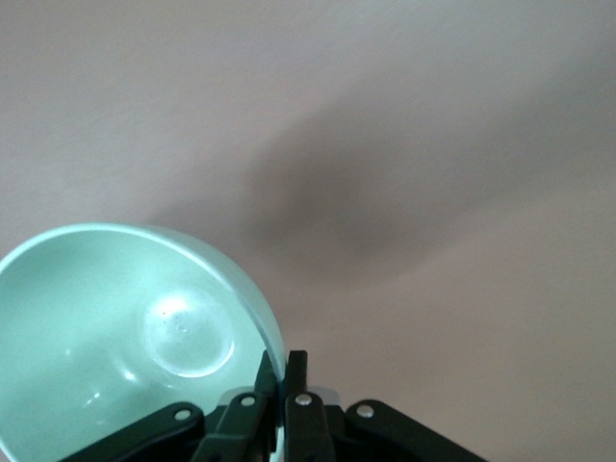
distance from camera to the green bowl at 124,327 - 184 mm.
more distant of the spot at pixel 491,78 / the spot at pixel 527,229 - The spot at pixel 527,229.
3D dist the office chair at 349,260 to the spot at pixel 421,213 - Not found.
